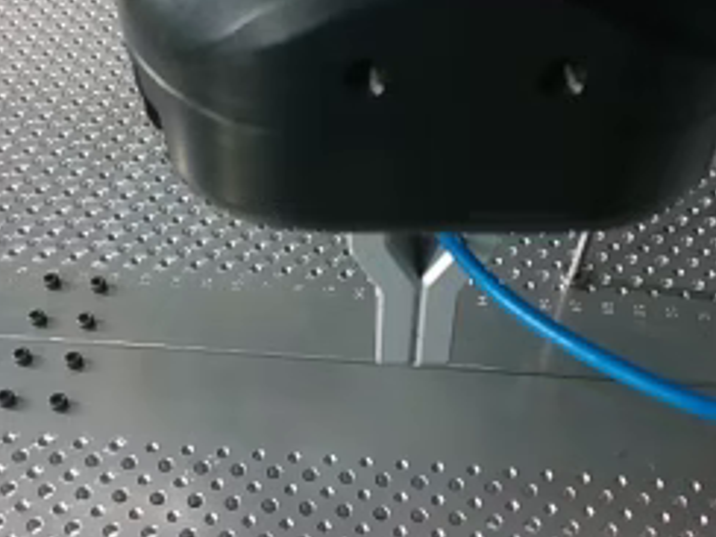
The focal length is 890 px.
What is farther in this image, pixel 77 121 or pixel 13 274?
pixel 77 121

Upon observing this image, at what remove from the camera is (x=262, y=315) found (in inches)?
22.05

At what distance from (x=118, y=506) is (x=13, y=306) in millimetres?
162

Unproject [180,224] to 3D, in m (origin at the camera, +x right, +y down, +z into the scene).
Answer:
(-0.122, -0.030, 0.613)

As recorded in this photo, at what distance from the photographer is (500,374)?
53.5 cm

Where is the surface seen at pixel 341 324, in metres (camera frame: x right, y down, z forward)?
(-0.010, 0.035, 0.557)

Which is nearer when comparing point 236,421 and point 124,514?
point 124,514

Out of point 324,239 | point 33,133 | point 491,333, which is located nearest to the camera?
point 491,333

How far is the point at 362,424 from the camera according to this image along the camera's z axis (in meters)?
0.51

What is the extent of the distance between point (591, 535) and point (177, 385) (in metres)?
0.25

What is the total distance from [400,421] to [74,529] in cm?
18.6

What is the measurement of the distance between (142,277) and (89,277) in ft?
0.11

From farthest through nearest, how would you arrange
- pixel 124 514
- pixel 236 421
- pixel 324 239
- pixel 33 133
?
pixel 33 133
pixel 324 239
pixel 236 421
pixel 124 514

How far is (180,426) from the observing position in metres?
0.50

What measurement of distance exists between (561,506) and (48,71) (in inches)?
20.52

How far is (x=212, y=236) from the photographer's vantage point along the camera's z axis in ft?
1.99

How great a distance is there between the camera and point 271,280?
0.58 meters

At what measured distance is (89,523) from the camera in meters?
0.46

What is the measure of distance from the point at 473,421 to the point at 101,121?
14.66 inches

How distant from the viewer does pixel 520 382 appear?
531mm

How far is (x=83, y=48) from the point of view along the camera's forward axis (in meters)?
0.75

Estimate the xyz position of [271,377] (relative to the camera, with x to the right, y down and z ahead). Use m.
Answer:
(-0.052, 0.065, 0.529)

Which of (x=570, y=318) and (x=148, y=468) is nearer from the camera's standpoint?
(x=148, y=468)
